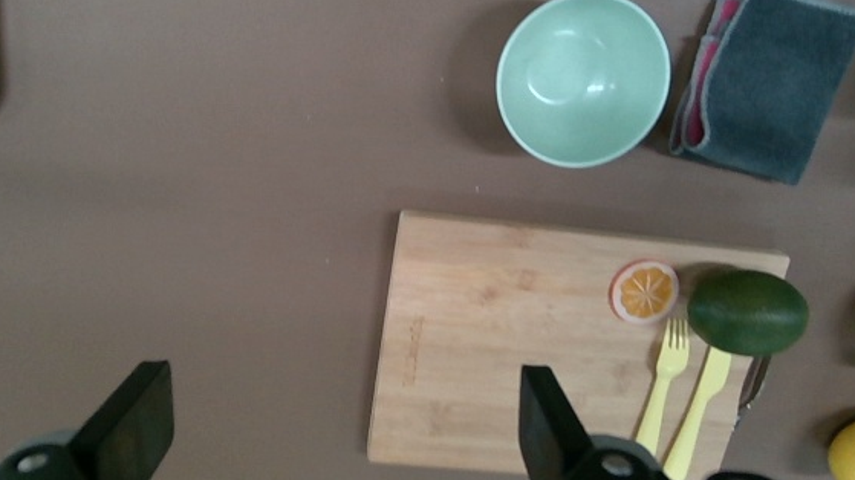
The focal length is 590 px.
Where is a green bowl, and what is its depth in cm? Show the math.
Location: (581, 77)
Edges: (497, 79), (669, 79)
Apparent size = 669 - 497 = 172 px
Real size ≈ 11.6 cm
Depth = focal length × real size / apparent size = 590 × 11.6 / 172 = 39.8 cm
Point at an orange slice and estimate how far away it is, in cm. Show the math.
Location: (643, 292)
Edges: (609, 291), (678, 291)
Apparent size = 678 - 609 = 69 px
Real size ≈ 5.8 cm
Depth = focal length × real size / apparent size = 590 × 5.8 / 69 = 49.6 cm
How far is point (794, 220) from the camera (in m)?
0.495
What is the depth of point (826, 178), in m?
0.485
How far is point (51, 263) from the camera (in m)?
0.482
